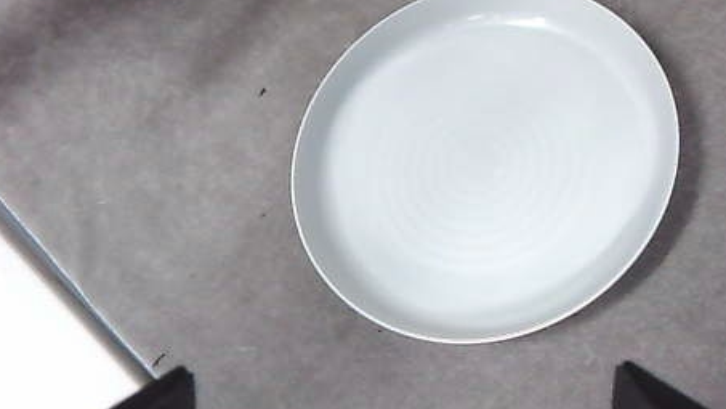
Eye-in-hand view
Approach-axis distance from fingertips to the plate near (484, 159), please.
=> That'd be 23.6 cm.
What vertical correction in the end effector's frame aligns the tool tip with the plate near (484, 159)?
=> Go 3.1 cm down.
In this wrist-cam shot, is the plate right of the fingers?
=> yes
